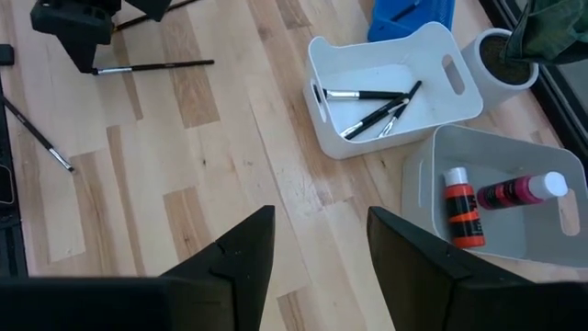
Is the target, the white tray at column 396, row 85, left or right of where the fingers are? right
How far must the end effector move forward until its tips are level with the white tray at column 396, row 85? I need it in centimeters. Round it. approx. 36 centimeters
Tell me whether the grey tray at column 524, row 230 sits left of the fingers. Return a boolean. false
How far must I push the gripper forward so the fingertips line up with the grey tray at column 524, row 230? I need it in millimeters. approx. 253 millimeters
